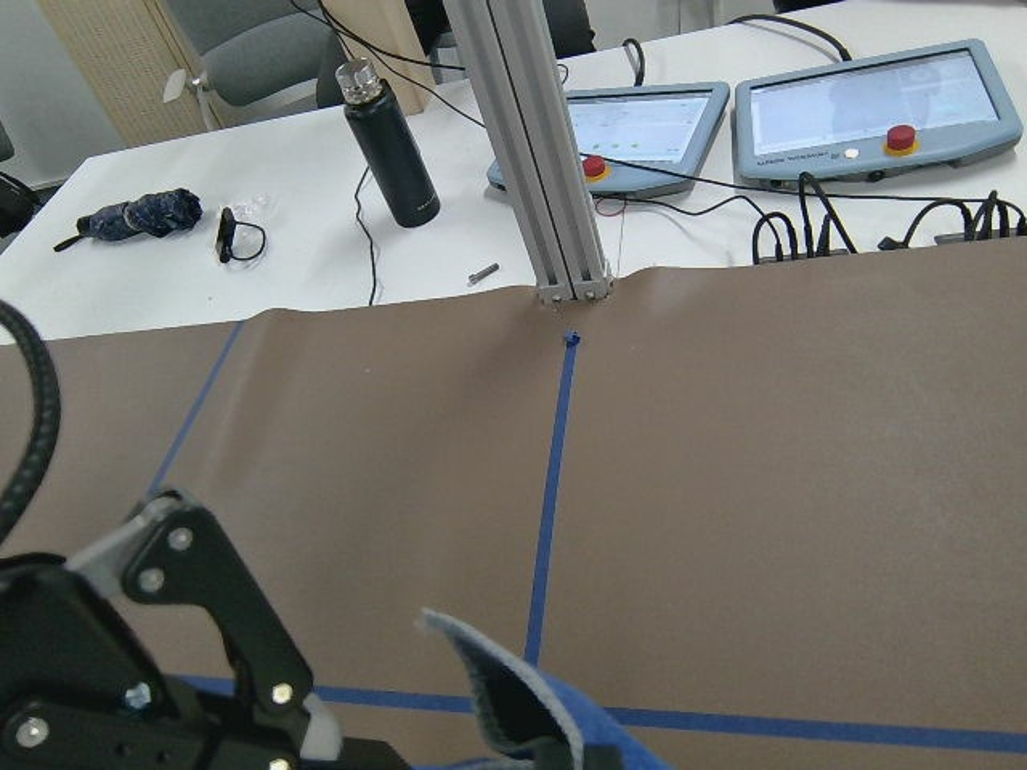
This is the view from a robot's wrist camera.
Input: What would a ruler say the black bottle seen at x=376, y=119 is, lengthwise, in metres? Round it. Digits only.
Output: 0.23
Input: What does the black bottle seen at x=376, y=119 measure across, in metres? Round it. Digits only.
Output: 0.07
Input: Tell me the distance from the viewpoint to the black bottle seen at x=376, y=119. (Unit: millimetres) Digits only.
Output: 952
